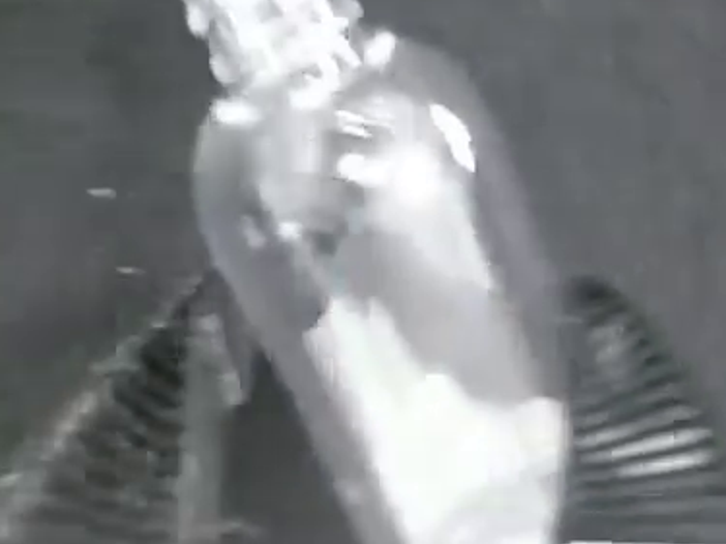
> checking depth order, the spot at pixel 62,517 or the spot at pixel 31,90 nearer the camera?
The spot at pixel 62,517.
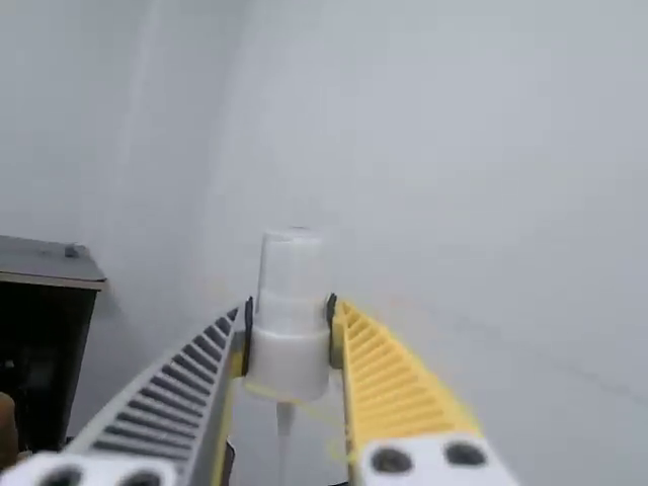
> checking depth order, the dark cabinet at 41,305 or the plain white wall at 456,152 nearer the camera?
The plain white wall.
